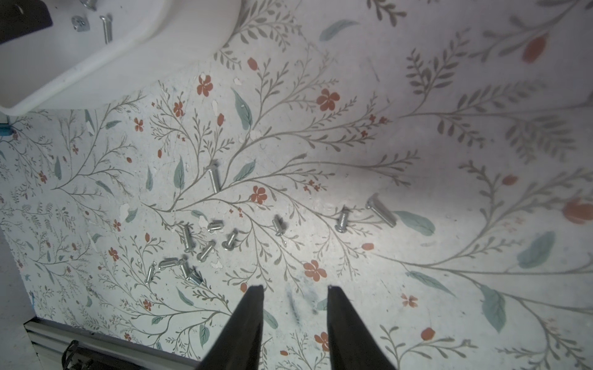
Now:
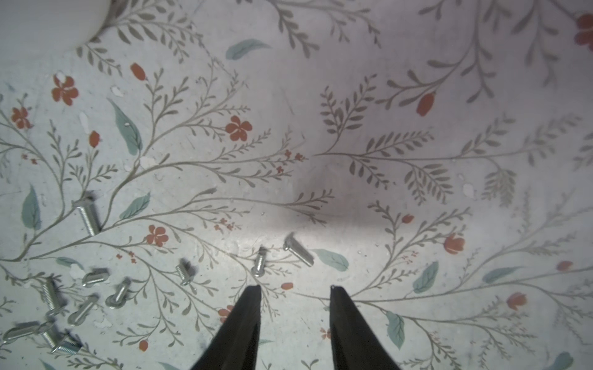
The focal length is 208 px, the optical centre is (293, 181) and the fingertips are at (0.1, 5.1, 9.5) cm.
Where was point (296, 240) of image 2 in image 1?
[379, 201]
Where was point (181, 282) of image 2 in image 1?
[275, 234]
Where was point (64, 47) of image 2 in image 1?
[206, 54]
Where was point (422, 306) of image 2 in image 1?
[531, 284]
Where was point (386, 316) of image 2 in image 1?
[480, 290]
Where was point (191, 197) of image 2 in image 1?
[286, 162]
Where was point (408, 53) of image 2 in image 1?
[509, 0]
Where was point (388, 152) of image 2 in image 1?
[484, 107]
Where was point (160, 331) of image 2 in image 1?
[257, 277]
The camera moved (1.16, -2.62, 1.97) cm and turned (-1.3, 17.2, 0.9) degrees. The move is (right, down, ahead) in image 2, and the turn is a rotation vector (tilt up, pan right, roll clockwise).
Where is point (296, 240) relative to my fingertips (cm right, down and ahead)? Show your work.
Same point in image 1: (379, 201)
Lens distortion: small
With the camera's turn undone = (379, 201) rotated by (1.3, -17.2, -0.9) degrees = (312, 194)
Disparity in y = 194 - 240 = -46 px
Pixels from centre = 194 - 181 = 13 px
Depth = (focal length × move down - pixels from centre × move ahead) / disparity = (208 × (-2.62) - 13 × 1.97) / (-46) = (-544.96 - 25.61) / (-46) = -570.57 / (-46) = 12.4 cm
Right of the camera ≈ 0.2 cm
Down from the camera ≈ 3.3 cm
Offset = (right, down, depth) - fingertips = (0.2, 3.3, 12.4) - (0.1, 5.1, 9.5) = (0.1, -1.8, 2.9) cm
Is that point where the fingertips would close? no
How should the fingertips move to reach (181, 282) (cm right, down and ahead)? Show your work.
Same point in image 1: (275, 234)
Lens distortion: small
With the camera's turn undone = (275, 234) rotated by (1.3, -17.2, -0.9) degrees = (210, 234)
Disparity in y = 234 - 282 = -48 px
Pixels from centre = 234 - 181 = 53 px
Depth = (focal length × move down - pixels from centre × move ahead) / disparity = (208 × (-2.62) - 53 × 1.97) / (-48) = (-544.96 - 104.41) / (-48) = -649.37 / (-48) = 13.5 cm
Right of the camera ≈ -7.3 cm
Down from the camera ≈ 6.1 cm
Offset = (right, down, depth) - fingertips = (-7.3, 6.1, 13.5) - (0.1, 5.1, 9.5) = (-7.4, 1.0, 4.0) cm
Is that point where the fingertips would close? no
